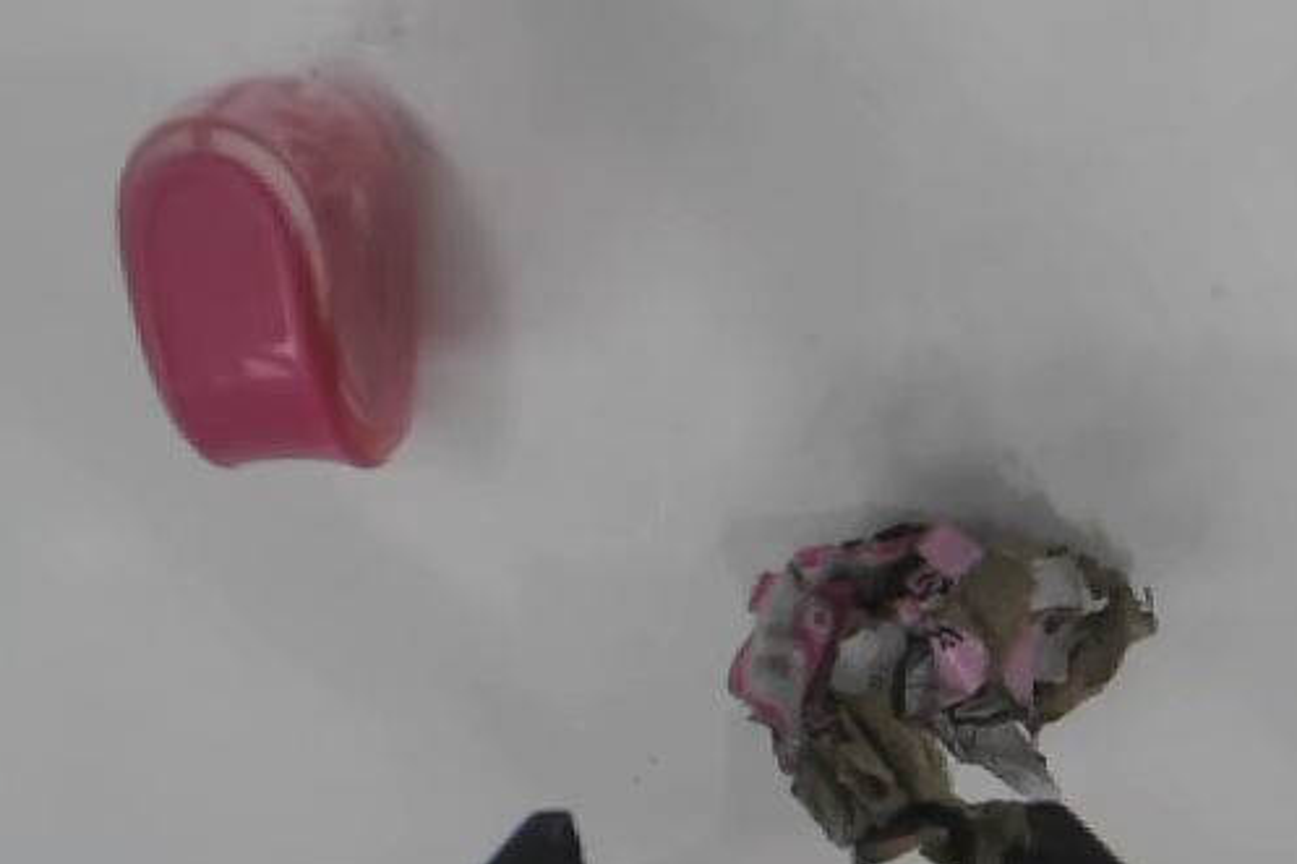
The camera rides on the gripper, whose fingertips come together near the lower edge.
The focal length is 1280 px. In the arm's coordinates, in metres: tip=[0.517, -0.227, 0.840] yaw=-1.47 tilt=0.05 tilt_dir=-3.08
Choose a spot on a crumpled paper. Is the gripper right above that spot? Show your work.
Crumpled paper: at (930, 682)
Where the gripper would land: (781, 675)
Gap right in the image ~ 0.019 m
Gap up in the image ~ -0.006 m
Image right, in the arm's axes = (cos(yaw), sin(yaw)) = (cos(-1.47), sin(-1.47)) = (0.101, -0.995)
Image up, in the arm's axes = (-sin(yaw), cos(yaw)) = (0.995, 0.101)
Move = gap right * image right + gap up * image up = 0.019 * (0.101, -0.995) + (-0.006) * (0.995, 0.101) = (-0.004, -0.020) m
New position = tip + move = (0.517, -0.227) + (-0.004, -0.020) = (0.513, -0.247) m
Length of the move = sqrt((-0.004)**2 + (-0.020)**2) = 0.02040 m
Lined up (within 0.02 m)? 0.02040 >= 0.02, so no
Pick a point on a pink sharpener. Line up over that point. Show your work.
Pink sharpener: at (277, 270)
Where the gripper would land: (781, 675)
Gap right in the image ~ -0.046 m
Gap up in the image ~ 0.048 m
Image right, in the arm's axes = (cos(yaw), sin(yaw)) = (cos(-1.47), sin(-1.47)) = (0.101, -0.995)
Image up, in the arm's axes = (-sin(yaw), cos(yaw)) = (0.995, 0.101)
Move = gap right * image right + gap up * image up = -0.046 * (0.101, -0.995) + 0.048 * (0.995, 0.101) = (0.043, 0.051) m
New position = tip + move = (0.517, -0.227) + (0.043, 0.051) = (0.560, -0.176) m
Length of the move = sqrt(0.043**2 + 0.051**2) = 0.067 m
Lined up before moving (within 0.02 m)? 0.067 >= 0.02, so no
